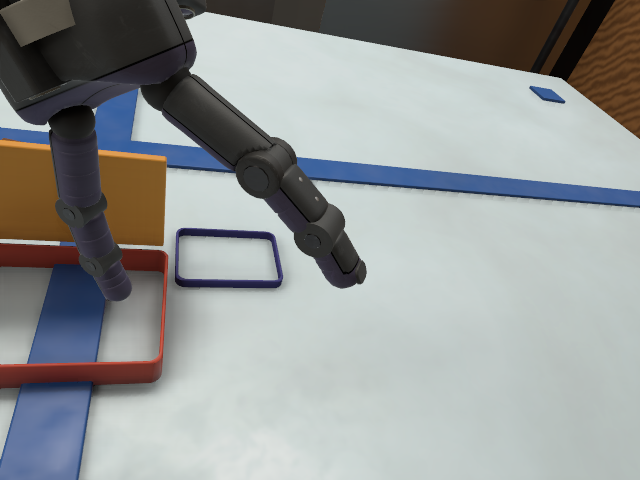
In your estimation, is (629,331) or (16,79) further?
(629,331)

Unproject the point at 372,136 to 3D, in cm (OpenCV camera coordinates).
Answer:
(9.1, -17.9, 82.1)

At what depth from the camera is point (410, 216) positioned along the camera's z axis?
0.665 meters

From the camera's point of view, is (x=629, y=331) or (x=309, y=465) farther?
(x=629, y=331)

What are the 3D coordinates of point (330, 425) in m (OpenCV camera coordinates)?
(0.009, 0.156, 0.401)

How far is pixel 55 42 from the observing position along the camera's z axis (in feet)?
0.536

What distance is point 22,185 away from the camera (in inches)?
14.57

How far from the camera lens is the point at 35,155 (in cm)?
34.7

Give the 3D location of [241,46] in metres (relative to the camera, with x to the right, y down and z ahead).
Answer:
(-0.162, -0.400, 0.982)

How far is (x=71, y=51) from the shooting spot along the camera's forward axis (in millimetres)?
165

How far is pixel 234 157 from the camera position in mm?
183

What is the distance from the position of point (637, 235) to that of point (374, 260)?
1.661 feet

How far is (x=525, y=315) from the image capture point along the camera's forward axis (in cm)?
56.7

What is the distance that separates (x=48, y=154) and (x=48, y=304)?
0.142 m

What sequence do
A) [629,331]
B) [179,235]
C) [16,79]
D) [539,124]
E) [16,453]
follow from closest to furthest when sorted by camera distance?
1. [16,79]
2. [16,453]
3. [179,235]
4. [629,331]
5. [539,124]

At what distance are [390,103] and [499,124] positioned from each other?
0.814 feet

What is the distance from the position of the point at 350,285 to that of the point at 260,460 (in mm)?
227

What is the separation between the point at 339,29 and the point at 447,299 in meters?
1.370

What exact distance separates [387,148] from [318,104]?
0.529 ft

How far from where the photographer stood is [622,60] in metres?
1.754

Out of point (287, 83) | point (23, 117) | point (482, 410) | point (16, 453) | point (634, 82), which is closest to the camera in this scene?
point (23, 117)

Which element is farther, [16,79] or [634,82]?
[634,82]

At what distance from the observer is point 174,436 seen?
14.28 inches
